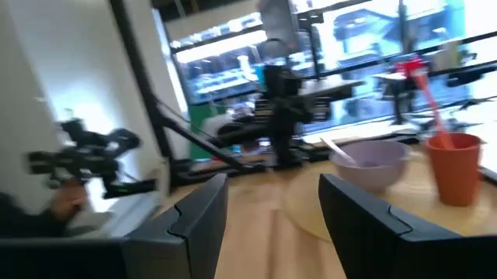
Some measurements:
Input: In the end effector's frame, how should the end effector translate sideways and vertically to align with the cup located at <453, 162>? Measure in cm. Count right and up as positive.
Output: (30.1, -11.4)
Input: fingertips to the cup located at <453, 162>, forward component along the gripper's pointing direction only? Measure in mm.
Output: 260
